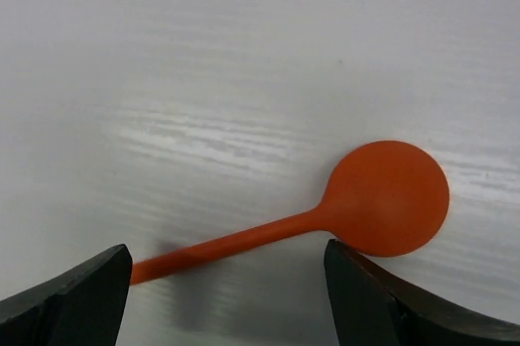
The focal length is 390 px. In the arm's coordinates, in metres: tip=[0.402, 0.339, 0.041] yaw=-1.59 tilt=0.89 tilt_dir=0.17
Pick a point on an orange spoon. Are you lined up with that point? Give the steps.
Orange spoon: pixel (387, 199)
Where the gripper would land if lowered vertically: (231, 250)
Error right in the image: about 0.058 m
Error up in the image: about 0.019 m
Image right, in the arm's axes = (cos(yaw), sin(yaw)) = (cos(-1.59), sin(-1.59)) = (-0.019, -1.000)
Image up, in the arm's axes = (-sin(yaw), cos(yaw)) = (1.000, -0.019)
Move = error right * image right + error up * image up = 0.058 * (-0.019, -1.000) + 0.019 * (1.000, -0.019) = (0.018, -0.058) m
Target = tip + move = (0.402, 0.339) + (0.018, -0.058) = (0.420, 0.281) m
Distance to move = sqrt(0.018^2 + (-0.058)^2) = 0.061 m
Lined up (within 0.02 m)? 0.061 >= 0.02, so no
